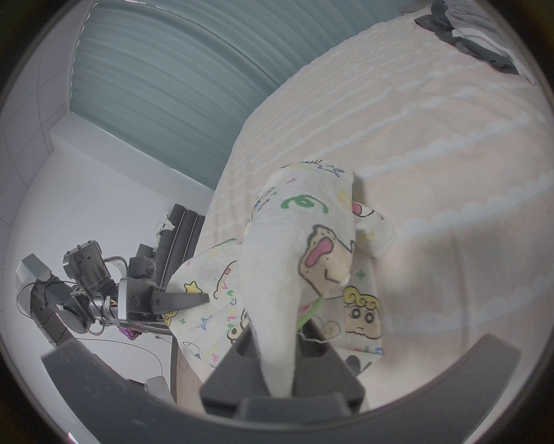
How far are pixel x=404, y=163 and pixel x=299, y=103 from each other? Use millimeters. I'd say 434 mm.
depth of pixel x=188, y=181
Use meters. Maybe 1.915 m.
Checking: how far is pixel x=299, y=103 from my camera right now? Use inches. 15.9 in.
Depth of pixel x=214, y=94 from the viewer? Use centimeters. Somewhere near 103.1 cm.
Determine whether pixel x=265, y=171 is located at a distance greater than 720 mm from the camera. no
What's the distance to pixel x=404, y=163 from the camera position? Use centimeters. Close to 12.1 cm.
